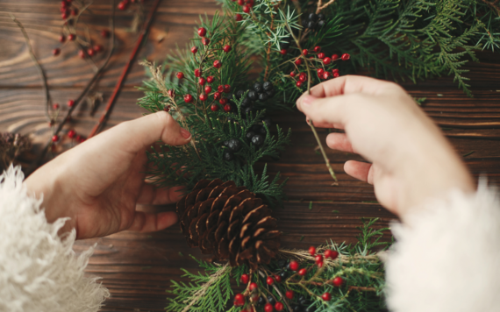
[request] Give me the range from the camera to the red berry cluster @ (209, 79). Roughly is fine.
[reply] 10 in
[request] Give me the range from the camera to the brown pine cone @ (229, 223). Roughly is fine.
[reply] 9 in
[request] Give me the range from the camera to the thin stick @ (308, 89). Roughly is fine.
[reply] 9 in
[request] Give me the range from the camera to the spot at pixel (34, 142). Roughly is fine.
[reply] 13 in
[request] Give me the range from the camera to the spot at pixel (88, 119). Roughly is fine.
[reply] 13 in
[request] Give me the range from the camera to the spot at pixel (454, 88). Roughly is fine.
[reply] 11 in
